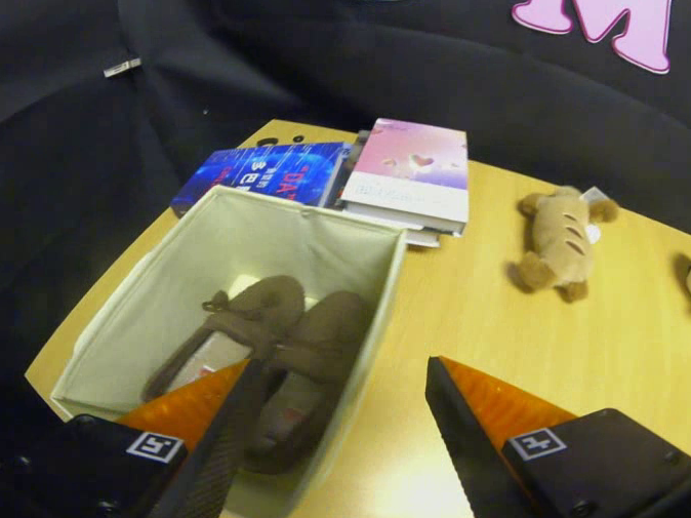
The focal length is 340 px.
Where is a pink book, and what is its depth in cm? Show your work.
Position in the image: (408, 182)
Opposite edges: (355, 166), (467, 184)
Size in pixels = sqrt((467 - 355)^2 + (184 - 166)^2) = 113 px
True size: about 15.6 cm
Depth = focal length * true size / size in pixels = 340 * 15.6 / 113 = 46.9 cm
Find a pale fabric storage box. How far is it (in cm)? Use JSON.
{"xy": [248, 236], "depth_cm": 33.6}
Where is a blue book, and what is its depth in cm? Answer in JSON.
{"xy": [289, 171], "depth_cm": 50.0}
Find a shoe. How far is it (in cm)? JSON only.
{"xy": [248, 323], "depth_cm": 29.6}
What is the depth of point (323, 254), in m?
0.33
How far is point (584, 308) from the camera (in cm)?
38.3
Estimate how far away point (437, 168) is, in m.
0.46
